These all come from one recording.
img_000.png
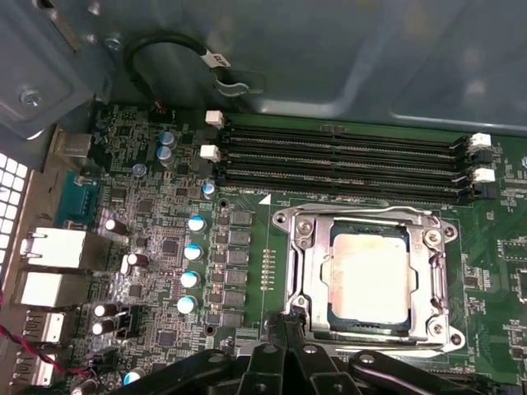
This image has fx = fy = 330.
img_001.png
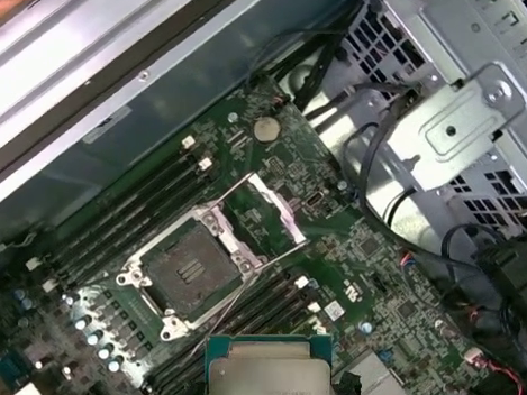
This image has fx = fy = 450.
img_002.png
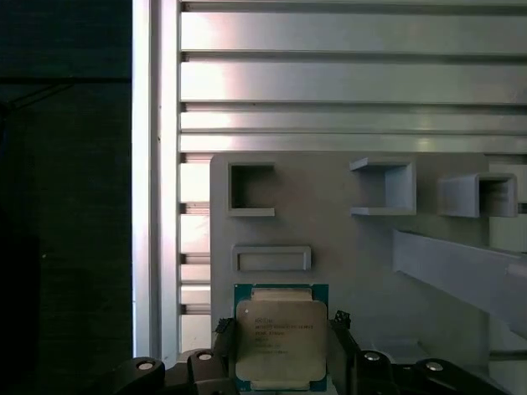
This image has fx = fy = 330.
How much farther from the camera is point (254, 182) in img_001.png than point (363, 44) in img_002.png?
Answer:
0.040 m
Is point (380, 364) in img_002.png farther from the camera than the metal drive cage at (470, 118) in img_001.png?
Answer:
nope
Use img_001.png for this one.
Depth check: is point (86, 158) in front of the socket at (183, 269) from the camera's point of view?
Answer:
yep
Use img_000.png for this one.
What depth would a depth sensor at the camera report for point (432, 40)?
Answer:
0.135 m
